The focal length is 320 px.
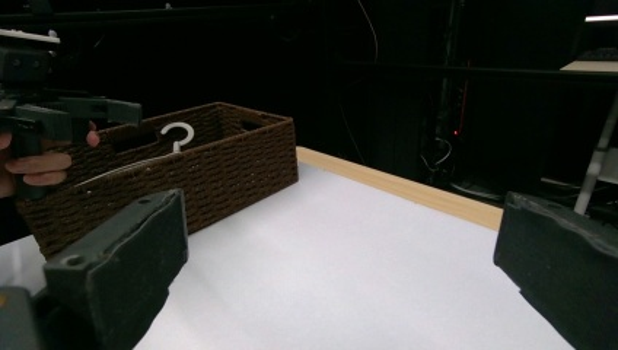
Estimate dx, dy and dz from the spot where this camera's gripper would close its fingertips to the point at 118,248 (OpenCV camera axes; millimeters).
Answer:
(-46, 8, -51)

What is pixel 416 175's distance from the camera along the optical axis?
1554mm

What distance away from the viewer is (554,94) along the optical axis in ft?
4.018

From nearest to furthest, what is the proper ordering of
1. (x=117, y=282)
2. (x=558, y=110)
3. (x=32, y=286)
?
(x=117, y=282) → (x=32, y=286) → (x=558, y=110)

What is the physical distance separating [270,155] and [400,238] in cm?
24.7

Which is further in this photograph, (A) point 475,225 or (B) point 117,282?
(A) point 475,225

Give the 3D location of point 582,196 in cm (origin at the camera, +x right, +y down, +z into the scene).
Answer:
(122.6, 9.6, 140.8)

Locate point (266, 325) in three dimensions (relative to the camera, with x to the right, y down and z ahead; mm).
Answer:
(-43, 153, 320)

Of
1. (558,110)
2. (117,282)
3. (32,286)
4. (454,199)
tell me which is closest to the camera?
(117,282)

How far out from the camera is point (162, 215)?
0.249ft

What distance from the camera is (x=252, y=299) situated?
1.151 feet

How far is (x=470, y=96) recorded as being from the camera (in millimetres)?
1535

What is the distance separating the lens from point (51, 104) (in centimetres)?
31.2

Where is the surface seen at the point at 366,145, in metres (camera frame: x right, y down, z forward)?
(0.308, -0.156, 1.682)

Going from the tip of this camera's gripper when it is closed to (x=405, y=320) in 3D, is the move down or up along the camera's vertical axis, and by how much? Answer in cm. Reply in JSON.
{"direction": "down", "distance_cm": 13.6}

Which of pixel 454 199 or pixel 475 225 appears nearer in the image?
pixel 475 225

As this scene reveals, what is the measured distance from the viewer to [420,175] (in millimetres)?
1612

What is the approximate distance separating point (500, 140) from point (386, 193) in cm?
120.5

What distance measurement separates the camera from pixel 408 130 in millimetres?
1481

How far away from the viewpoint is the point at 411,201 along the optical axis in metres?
0.534

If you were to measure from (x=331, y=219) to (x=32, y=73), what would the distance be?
39.1cm

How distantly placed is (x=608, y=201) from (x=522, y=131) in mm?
735

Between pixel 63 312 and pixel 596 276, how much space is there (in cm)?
9.6

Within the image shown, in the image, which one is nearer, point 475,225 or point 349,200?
point 475,225

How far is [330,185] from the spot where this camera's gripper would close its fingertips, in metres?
0.456

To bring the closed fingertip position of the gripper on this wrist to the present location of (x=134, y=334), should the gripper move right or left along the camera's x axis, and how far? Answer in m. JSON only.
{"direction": "left", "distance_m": 0.046}

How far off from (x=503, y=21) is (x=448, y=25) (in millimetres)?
208
